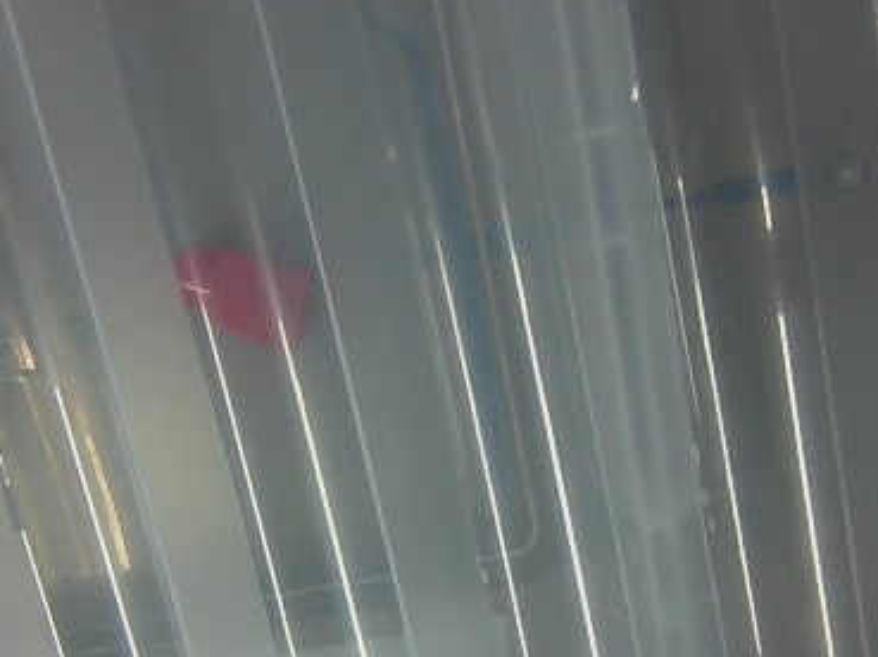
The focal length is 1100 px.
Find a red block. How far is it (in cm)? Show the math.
Position in the image: (224, 282)
Opposite edges: (180, 277), (303, 313)
Apparent span = √((303 - 180)² + (313 - 277)²) = 128 px
True span ≈ 3.3 cm
Depth = focal length × true span / apparent span = 1100 × 3.3 / 128 = 28.4 cm
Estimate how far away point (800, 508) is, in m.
0.302
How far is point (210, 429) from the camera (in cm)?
29.7
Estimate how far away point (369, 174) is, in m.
0.282
